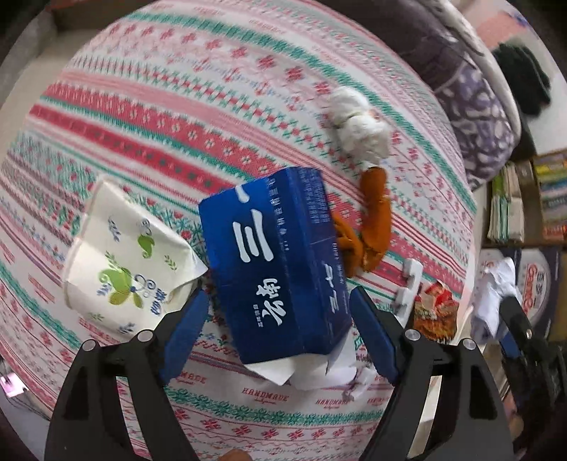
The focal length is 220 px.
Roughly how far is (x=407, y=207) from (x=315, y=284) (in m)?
0.146

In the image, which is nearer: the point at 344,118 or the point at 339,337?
the point at 339,337

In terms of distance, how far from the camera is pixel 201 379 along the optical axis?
0.429ft

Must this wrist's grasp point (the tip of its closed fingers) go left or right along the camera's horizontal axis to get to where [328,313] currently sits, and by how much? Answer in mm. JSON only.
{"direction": "right", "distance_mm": 26}

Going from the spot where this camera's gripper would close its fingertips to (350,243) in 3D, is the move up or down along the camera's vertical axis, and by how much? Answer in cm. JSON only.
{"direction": "up", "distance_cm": 2.9}

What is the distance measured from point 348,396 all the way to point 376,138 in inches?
9.17

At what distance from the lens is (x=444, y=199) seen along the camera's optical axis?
0.206 m

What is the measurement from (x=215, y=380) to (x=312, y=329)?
93mm

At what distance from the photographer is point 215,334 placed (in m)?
0.137

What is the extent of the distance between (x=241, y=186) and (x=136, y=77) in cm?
15.0

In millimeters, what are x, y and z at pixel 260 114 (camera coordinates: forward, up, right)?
(150, 93, -14)

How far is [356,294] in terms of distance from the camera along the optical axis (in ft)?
0.334

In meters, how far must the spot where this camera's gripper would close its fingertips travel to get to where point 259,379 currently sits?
0.081

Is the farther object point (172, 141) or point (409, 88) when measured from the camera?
point (409, 88)

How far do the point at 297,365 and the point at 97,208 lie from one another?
146mm

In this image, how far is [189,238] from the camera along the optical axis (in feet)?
0.442

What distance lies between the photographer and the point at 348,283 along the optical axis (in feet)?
0.546

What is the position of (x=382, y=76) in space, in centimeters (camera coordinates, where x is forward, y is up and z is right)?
(18.6, 18.7, 12.2)

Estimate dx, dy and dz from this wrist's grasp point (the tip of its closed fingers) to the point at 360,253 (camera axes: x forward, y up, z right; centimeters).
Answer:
(2.0, 2.1, 5.9)

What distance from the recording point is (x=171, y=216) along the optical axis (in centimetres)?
13.1

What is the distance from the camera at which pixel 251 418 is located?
0.138 metres

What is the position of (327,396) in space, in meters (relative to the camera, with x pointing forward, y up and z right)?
(0.159, -0.150, 0.045)

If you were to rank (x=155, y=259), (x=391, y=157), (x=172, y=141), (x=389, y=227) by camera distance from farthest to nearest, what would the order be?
(x=391, y=157) → (x=389, y=227) → (x=172, y=141) → (x=155, y=259)

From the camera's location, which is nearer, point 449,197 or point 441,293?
point 441,293

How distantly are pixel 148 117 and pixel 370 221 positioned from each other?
7.56 inches

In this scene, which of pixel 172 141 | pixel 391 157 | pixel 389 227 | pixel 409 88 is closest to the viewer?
pixel 172 141

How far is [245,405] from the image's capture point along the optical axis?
0.453 ft
